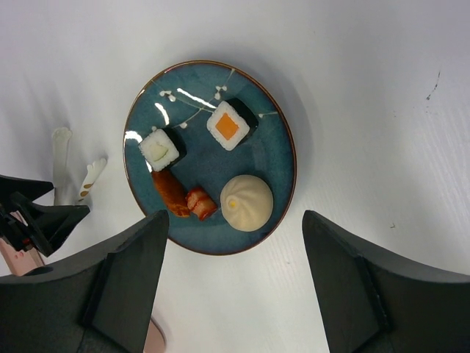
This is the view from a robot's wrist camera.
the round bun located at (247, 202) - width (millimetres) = 52
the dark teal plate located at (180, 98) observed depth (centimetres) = 32.1
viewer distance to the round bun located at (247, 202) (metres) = 0.281
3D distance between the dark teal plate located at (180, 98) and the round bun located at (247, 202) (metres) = 0.140
